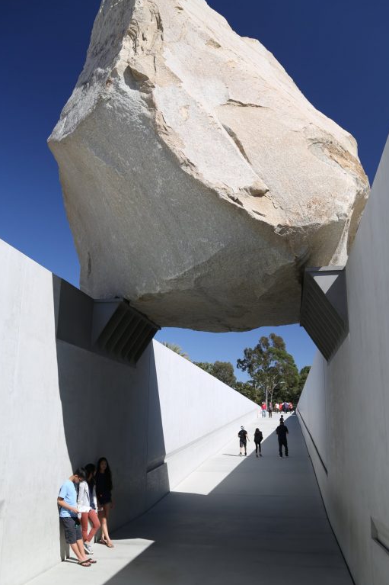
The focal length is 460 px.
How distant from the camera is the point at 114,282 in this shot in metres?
7.37

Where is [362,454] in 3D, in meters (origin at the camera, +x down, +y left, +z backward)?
(1.81, -1.88, -5.06)

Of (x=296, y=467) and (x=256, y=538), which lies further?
(x=296, y=467)

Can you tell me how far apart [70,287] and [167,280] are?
1465 millimetres

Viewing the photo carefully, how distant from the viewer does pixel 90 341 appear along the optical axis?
7.51 m

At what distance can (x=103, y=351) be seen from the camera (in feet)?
26.3

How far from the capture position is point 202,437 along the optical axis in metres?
17.1

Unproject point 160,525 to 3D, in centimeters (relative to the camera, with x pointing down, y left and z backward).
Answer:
(440, 65, -856)

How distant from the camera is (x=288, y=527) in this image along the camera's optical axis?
8.33 m

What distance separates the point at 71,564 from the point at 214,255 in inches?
178

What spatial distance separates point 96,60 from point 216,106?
1935 millimetres

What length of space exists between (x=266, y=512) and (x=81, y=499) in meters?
4.67

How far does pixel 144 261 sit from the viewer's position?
6736 mm

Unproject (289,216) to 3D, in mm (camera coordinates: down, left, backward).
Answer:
(-933, -1182, -5741)

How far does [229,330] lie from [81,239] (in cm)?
358

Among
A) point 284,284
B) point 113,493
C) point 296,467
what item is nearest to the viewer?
point 284,284

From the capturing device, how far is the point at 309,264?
21.0ft

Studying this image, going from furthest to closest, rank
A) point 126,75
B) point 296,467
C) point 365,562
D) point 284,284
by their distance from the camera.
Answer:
point 296,467 > point 284,284 > point 126,75 > point 365,562

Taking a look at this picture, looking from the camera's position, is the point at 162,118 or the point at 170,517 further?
the point at 170,517

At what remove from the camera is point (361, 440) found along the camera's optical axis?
5.15 meters

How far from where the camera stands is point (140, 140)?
18.7 ft

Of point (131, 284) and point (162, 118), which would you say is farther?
point (131, 284)

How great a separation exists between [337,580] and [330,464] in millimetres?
2965
